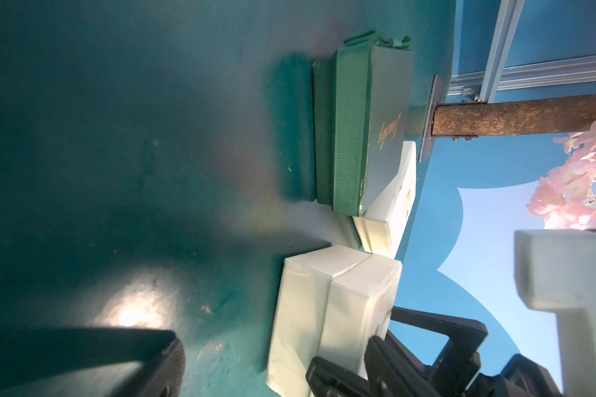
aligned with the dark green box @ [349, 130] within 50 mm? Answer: No
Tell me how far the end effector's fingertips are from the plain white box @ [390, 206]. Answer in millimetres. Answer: Distance is 148 mm.
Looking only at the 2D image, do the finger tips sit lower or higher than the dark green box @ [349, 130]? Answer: In the 2D image, the finger tips appear lower than the dark green box @ [349, 130].
